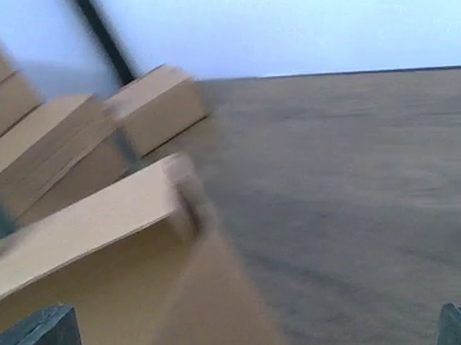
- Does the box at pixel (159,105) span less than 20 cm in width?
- yep
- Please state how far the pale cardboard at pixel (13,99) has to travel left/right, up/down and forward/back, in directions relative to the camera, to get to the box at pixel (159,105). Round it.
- right: 19 cm, down: 1 cm, forward: 1 cm
